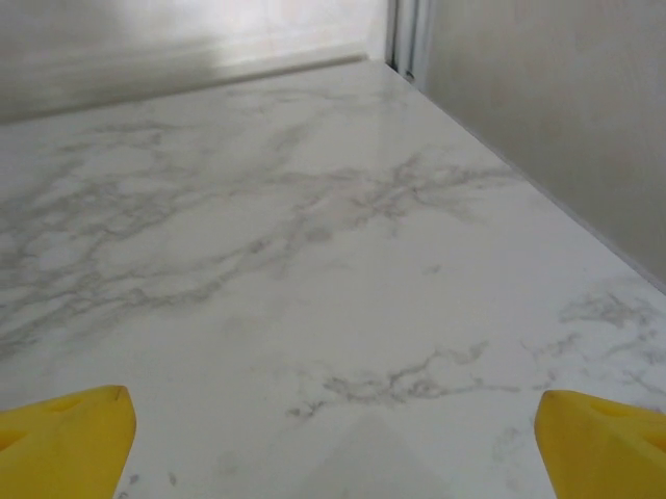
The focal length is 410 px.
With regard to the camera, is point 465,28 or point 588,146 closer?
point 588,146

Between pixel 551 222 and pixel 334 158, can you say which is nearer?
pixel 551 222

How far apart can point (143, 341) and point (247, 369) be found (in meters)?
0.056

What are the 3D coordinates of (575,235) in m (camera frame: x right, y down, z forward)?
(0.149, -0.011, 0.249)

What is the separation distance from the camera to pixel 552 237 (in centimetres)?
24.7

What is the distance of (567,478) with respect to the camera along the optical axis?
8.2 cm

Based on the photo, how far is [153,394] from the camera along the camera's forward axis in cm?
18.2

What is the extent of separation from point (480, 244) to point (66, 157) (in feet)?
1.039

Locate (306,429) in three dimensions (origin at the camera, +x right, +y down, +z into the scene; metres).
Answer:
(-0.011, 0.074, 0.170)

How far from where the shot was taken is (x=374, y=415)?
0.571ft

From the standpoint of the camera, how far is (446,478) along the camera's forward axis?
15.6 cm

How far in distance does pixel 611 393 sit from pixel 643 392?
14mm

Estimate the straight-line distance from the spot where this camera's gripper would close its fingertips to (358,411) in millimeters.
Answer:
89

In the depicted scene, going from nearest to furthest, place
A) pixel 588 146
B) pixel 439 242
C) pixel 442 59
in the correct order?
pixel 439 242
pixel 588 146
pixel 442 59

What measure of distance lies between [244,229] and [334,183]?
0.242ft

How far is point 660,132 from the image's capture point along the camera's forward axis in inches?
9.37

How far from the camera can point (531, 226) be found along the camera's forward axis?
25.5 cm

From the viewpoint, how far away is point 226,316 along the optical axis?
21.1cm

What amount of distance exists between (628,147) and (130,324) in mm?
313

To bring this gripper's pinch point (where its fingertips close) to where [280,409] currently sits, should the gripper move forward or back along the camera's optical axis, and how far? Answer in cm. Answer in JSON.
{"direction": "forward", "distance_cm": 8.3}

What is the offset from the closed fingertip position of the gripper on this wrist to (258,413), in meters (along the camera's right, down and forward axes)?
(-0.032, 0.033, 0.082)

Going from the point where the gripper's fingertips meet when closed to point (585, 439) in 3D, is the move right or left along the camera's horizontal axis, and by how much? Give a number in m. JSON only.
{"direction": "right", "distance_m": 0.047}

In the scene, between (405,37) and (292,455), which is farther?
(405,37)

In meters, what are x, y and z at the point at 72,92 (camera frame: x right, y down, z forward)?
(-0.248, -0.153, 0.386)

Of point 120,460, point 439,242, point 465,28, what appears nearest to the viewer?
point 120,460

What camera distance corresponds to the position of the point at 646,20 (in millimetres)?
232

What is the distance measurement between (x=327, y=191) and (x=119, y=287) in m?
0.142
